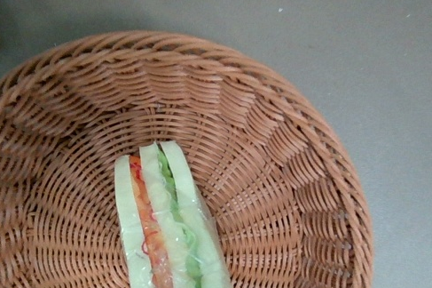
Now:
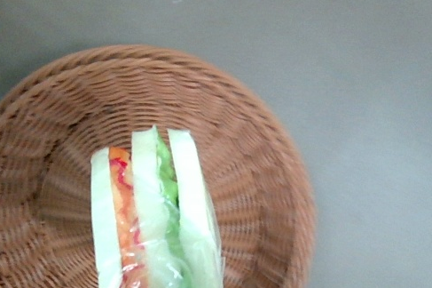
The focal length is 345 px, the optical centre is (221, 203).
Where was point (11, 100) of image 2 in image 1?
[47, 62]
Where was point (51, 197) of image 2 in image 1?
[52, 187]
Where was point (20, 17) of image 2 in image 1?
out of view
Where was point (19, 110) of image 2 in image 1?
[51, 77]
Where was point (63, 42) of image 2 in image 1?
[129, 10]
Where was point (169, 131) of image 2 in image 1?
moved
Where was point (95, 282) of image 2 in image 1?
out of view
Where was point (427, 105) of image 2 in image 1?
out of view
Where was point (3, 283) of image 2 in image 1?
out of view
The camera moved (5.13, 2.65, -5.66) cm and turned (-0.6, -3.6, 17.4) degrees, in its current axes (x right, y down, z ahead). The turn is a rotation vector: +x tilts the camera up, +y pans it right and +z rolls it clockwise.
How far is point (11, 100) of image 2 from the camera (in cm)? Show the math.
In image 1: (47, 62)
Lens distortion: small
With the camera's turn undone = (47, 62) rotated by (0.6, 3.6, -17.4) degrees = (39, 116)
Shift in x = 39 - 11 = 28 px
Pixels from centre = 39 - 221 = -182 px
Depth = (focal length * move right - pixels from centre * move ahead) / shift = (345 * 5.13 - (-182) * (-5.66)) / 28 = (1769.85 - 1030.12) / 28 = 739.73 / 28 = 26.4 cm
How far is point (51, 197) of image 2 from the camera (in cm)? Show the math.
In image 1: (52, 187)
Lens distortion: small
With the camera's turn undone = (52, 187) rotated by (0.6, 3.6, -17.4) degrees = (80, 231)
Shift in y = 231 - 197 = 34 px
Pixels from centre = 231 - 203 = 28 px
Depth = (focal length * move down - pixels from centre * move ahead) / shift = (345 * 2.65 - 28 * (-5.66)) / 34 = (914.25 - (-158.48)) / 34 = 1072.73 / 34 = 31.6 cm
